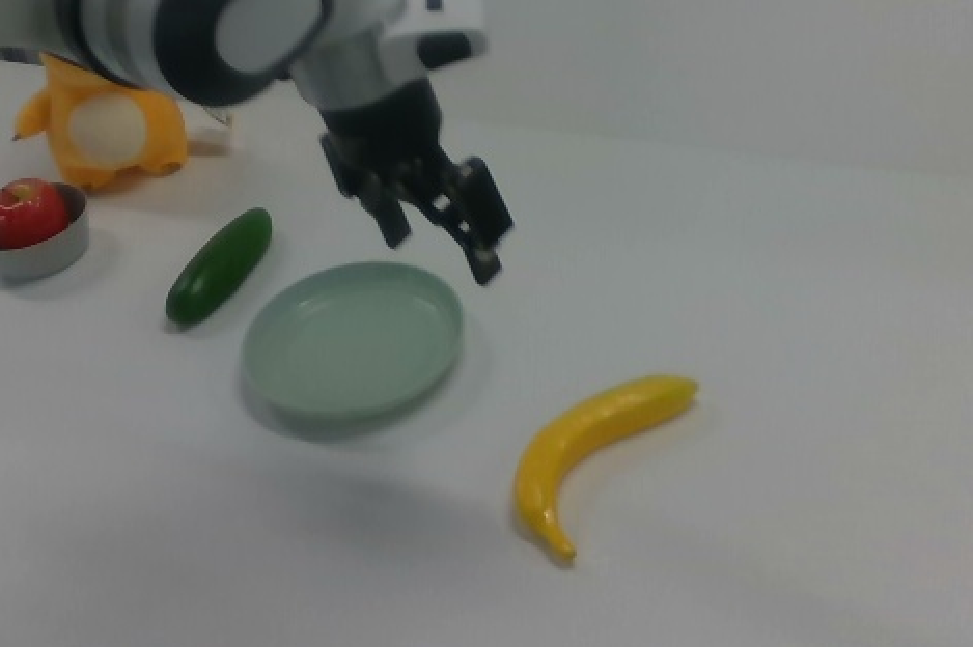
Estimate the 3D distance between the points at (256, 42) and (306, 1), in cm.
3.8
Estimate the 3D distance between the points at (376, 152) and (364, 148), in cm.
0.8
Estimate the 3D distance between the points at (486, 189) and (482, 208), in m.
0.012
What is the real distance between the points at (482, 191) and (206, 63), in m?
0.222
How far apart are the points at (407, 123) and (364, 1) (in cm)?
9.3
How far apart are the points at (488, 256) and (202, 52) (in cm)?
27.4
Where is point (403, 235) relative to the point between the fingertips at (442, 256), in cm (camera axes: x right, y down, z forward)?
-2.9, -1.3, 3.0
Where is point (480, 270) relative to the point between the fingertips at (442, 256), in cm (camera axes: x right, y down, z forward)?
2.5, 0.7, -4.4
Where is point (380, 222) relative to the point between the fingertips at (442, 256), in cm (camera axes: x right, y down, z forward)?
-4.5, -2.3, 1.0
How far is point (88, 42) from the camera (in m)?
0.705
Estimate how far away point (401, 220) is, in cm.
92.5
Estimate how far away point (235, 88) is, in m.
0.681
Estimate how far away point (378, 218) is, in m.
0.908
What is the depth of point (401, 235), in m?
0.929
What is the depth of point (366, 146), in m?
0.795
